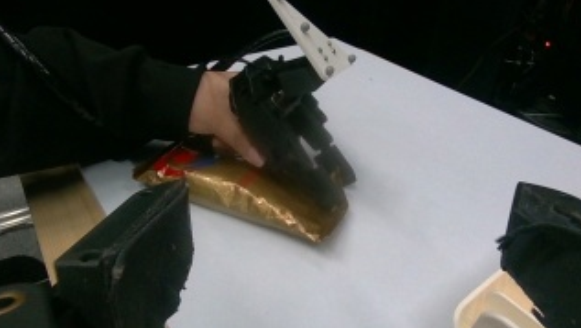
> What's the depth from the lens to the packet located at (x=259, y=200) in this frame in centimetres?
Around 32.9 centimeters.
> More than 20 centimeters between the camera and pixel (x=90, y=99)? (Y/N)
Y
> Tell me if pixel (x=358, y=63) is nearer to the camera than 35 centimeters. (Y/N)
N
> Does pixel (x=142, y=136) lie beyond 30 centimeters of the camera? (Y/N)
Y
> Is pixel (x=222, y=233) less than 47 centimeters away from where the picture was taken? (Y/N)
Y
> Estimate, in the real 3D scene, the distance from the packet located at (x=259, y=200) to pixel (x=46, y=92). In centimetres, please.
Roughly 19.7 centimeters.
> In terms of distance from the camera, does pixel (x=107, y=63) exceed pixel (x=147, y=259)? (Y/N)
Y
